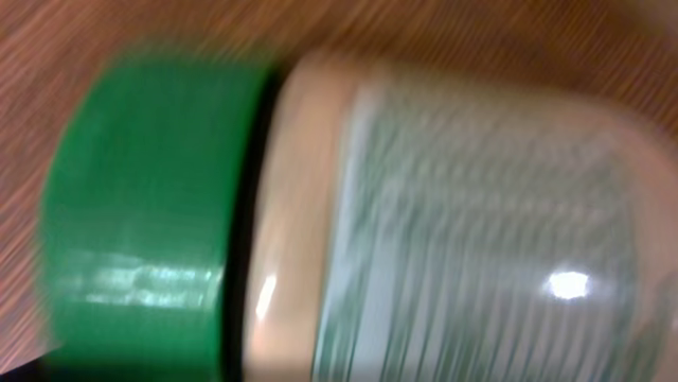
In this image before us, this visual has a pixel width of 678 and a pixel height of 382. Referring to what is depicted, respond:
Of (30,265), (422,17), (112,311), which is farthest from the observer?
(422,17)

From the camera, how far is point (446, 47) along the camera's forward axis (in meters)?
0.115

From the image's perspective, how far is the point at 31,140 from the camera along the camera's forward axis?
103 mm

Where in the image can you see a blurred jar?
(445,212)

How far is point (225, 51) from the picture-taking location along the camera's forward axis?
0.111m

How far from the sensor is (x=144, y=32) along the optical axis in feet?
0.365

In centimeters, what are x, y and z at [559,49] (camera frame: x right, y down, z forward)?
(7.7, -4.8, 11.7)

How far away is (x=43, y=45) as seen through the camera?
0.112 metres

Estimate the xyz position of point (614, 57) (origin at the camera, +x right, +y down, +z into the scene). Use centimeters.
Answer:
(9.7, -4.6, 11.8)

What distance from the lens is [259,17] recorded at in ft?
0.374

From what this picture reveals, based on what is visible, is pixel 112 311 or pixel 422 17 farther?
pixel 422 17

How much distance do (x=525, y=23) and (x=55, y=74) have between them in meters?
0.158

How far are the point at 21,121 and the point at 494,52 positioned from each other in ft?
0.506

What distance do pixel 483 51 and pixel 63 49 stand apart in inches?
5.49

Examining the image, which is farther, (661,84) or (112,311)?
(661,84)

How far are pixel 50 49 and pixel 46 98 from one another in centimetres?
1.7

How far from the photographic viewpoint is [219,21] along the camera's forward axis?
0.372 feet

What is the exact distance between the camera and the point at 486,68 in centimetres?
11.4
